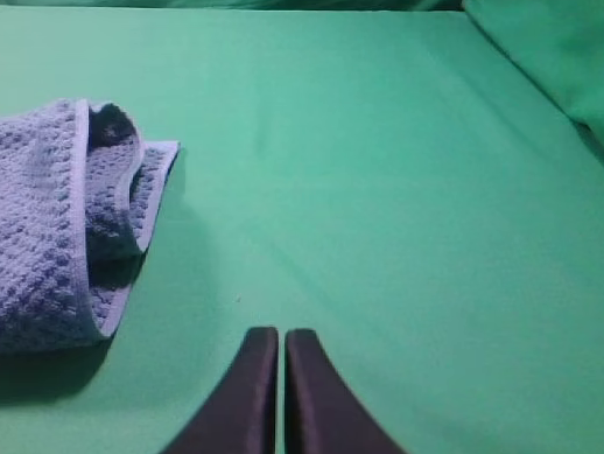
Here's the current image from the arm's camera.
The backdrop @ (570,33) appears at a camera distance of 47.0 centimetres.
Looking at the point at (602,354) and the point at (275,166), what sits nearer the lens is the point at (602,354).
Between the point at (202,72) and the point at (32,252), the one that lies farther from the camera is the point at (202,72).
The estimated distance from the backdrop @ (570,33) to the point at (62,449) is 46.3 centimetres.
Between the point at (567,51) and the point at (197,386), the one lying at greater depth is the point at (567,51).
